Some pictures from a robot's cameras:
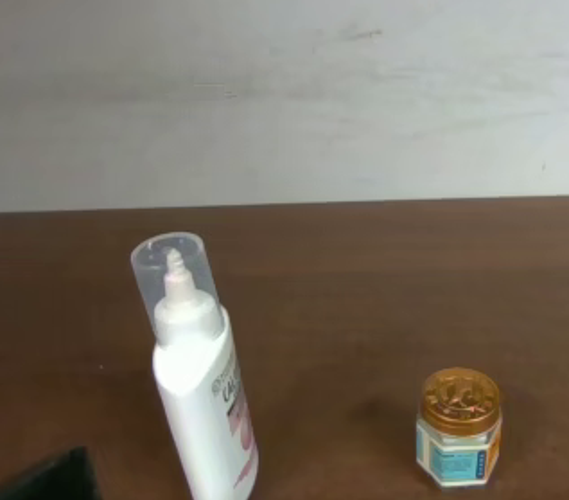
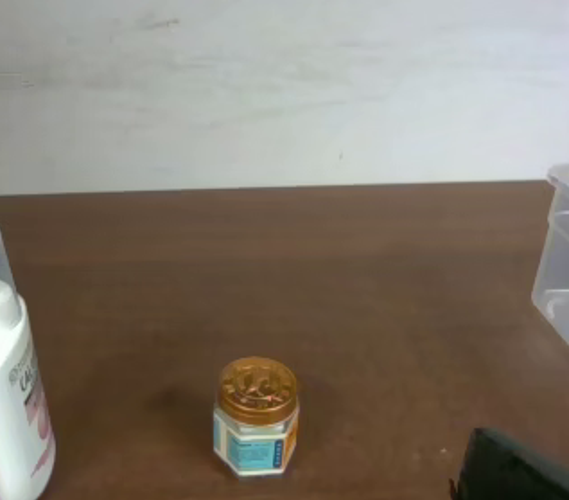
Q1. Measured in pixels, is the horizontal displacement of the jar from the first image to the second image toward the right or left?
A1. left

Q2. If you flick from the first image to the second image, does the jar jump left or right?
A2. left

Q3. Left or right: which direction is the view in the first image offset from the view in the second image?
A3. left

